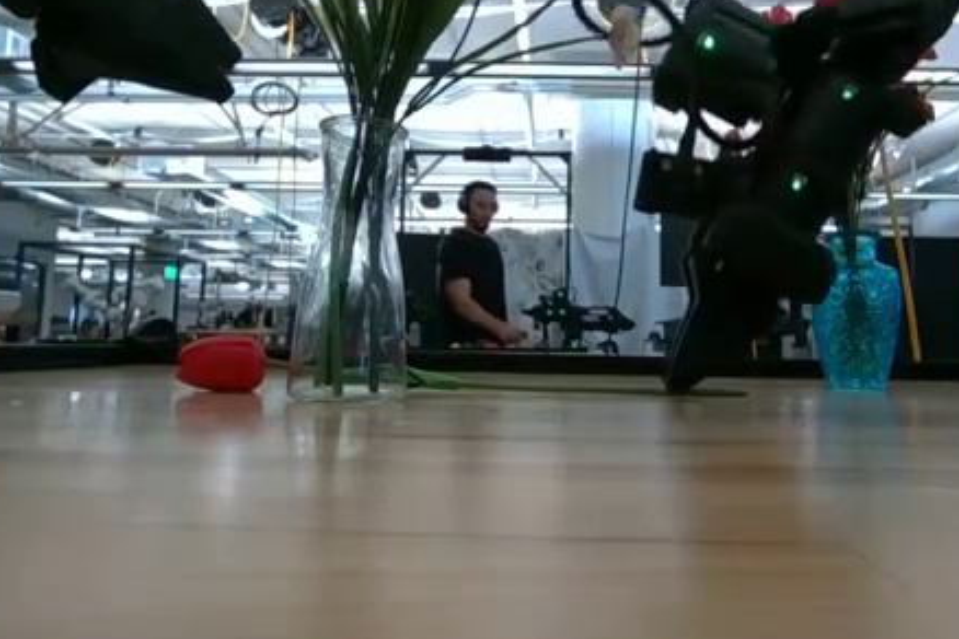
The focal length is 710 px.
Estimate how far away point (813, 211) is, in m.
0.399
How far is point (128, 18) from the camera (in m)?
0.313
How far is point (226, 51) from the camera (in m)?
0.331
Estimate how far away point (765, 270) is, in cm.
33.3
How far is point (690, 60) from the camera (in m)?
0.419
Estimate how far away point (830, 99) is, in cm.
40.0
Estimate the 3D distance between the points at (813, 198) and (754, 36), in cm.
10.2
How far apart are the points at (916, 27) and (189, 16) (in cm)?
37.4
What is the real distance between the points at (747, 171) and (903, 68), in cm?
11.8
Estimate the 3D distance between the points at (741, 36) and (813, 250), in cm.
15.2
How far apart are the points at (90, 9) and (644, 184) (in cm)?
30.1
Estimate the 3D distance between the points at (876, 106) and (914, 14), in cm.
5.0
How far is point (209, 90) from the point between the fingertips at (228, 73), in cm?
1.7
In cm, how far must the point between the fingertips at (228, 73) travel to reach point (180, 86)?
2.9
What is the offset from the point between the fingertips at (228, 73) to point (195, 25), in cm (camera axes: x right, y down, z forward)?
-0.4, -1.5, -2.5
